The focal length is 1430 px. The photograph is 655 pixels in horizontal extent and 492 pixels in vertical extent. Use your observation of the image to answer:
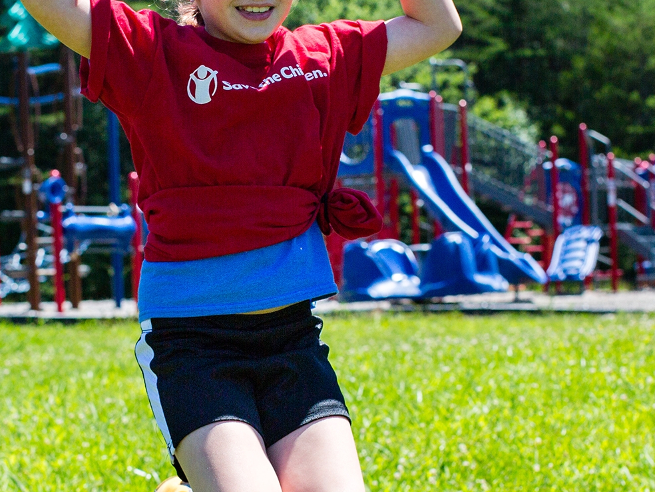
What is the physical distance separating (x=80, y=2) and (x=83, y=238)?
46.2ft

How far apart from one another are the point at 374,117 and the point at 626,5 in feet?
76.1

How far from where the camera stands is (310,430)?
3.09 metres

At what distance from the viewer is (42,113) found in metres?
36.1

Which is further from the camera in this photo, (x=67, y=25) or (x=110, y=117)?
(x=110, y=117)

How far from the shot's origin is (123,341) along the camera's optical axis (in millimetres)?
10920

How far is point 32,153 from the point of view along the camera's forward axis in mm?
15738

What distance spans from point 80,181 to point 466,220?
18.4ft

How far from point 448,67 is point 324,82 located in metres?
37.5

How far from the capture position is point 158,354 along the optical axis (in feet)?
10.2

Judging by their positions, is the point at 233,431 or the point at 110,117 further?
the point at 110,117

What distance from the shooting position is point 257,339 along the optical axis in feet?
10.2

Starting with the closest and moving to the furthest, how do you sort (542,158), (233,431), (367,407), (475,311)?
1. (233,431)
2. (367,407)
3. (475,311)
4. (542,158)

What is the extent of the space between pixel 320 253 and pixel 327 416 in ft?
1.18

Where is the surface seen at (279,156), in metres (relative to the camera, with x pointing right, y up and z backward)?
(-0.10, 0.19, -3.10)

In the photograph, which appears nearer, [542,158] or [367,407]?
[367,407]

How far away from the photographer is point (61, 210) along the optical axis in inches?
659

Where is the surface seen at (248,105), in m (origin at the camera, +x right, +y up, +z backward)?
(-0.17, 0.30, -3.07)

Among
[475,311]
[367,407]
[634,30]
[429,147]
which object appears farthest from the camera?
[634,30]

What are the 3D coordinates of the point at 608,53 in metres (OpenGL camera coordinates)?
(7.37, 5.09, -38.50)

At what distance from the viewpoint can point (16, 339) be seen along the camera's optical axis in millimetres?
11310

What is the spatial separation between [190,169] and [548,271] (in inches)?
661

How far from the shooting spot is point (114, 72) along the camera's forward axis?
3.05 meters
